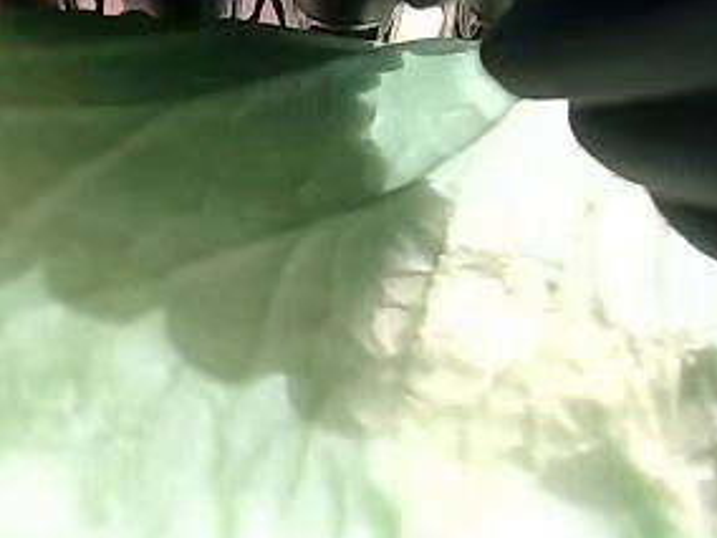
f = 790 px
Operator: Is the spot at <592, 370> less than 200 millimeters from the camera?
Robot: yes
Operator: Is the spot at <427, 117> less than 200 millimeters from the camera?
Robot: yes
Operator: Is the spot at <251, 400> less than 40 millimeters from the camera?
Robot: no
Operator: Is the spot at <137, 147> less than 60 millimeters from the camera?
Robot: no
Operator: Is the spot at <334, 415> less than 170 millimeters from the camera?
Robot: yes
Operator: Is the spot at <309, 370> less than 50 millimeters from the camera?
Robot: no
